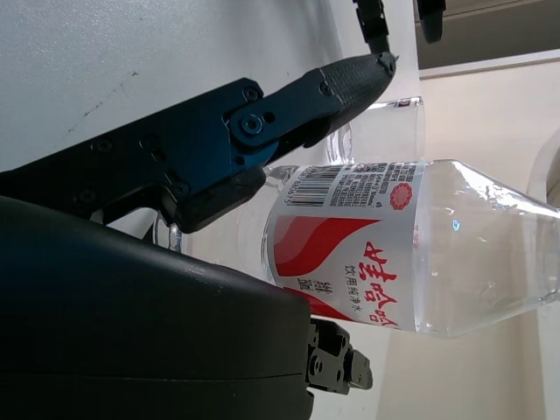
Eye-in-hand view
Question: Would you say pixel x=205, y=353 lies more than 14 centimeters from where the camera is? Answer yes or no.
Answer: No

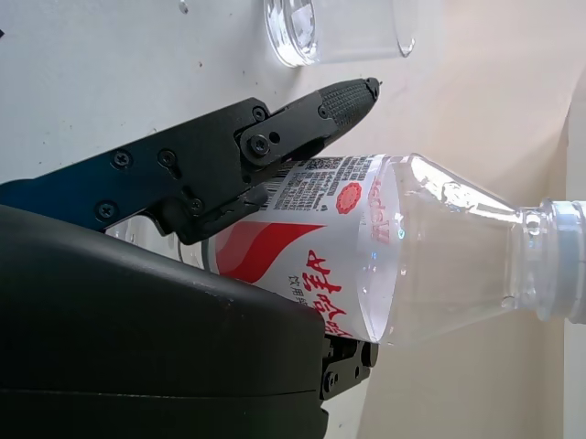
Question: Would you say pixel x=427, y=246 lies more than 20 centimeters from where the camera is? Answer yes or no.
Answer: No

